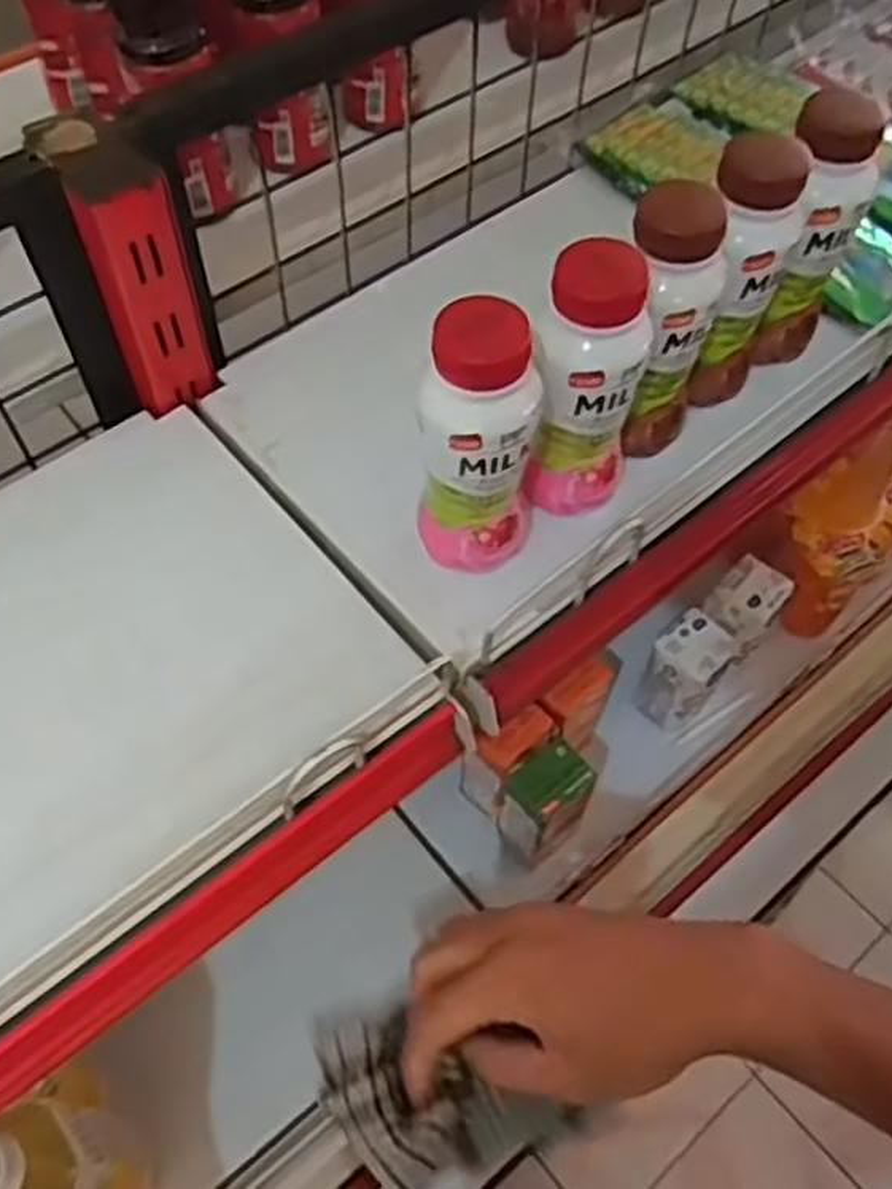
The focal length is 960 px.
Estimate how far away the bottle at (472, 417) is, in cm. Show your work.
Edges: (479, 294), (479, 572)
True size: about 12.4 cm
Size in the image = 572 - 294 = 278 px
Depth = focal length * true size / size in the image = 960 * 12.4 / 278 = 42.8 cm
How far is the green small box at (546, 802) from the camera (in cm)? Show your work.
Edges: (589, 762), (506, 851)
True size: about 8.3 cm
Size in the image = sqrt((589 - 506)^2 + (851 - 762)^2) = 122 px
Depth = focal length * true size / size in the image = 960 * 8.3 / 122 = 65.3 cm
